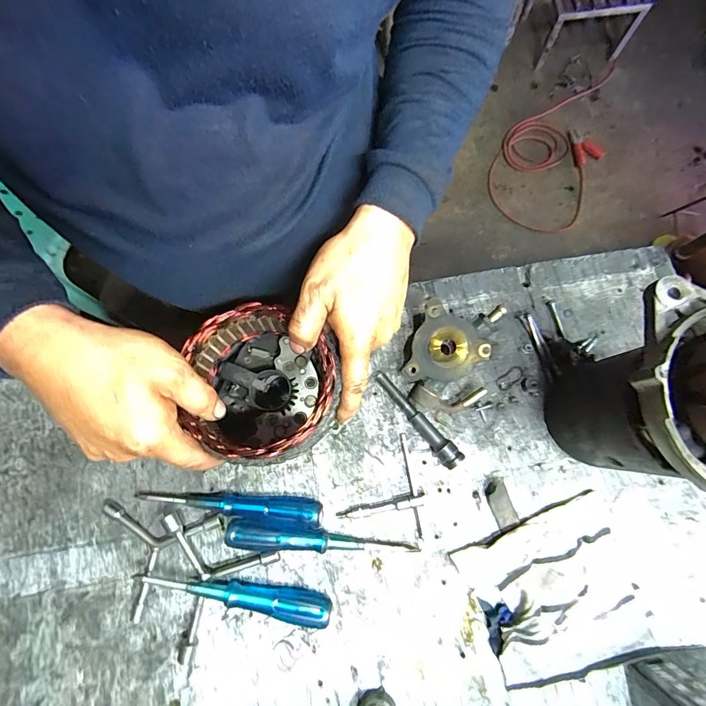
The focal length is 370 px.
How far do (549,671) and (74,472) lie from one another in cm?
53.7

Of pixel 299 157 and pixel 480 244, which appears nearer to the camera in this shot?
pixel 299 157

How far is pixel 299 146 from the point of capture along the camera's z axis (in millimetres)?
252

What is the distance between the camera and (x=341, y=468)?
0.408m

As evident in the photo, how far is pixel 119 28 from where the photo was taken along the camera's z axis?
17.2 cm

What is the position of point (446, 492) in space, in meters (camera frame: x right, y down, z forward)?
(0.102, 0.152, 0.400)

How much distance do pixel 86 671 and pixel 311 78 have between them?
0.560 meters

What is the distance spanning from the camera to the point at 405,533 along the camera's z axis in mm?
393

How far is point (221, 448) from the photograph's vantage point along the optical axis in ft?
0.909

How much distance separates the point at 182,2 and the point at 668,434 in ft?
1.199

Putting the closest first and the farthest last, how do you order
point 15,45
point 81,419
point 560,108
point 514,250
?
1. point 15,45
2. point 81,419
3. point 514,250
4. point 560,108

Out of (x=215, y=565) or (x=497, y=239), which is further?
(x=497, y=239)

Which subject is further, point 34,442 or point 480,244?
point 480,244

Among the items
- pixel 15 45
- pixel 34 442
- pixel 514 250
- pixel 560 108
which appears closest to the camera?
pixel 15 45

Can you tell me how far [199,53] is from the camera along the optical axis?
0.185 metres

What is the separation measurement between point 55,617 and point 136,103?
0.487m

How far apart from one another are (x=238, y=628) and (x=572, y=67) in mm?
2216

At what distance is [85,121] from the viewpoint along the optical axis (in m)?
0.199

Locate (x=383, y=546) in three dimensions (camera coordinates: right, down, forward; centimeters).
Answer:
(3.2, 20.2, 38.3)

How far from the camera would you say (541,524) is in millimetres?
384

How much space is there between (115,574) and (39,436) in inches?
7.08

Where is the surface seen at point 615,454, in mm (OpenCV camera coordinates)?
(232, 90, 323)

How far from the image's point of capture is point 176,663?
368 millimetres
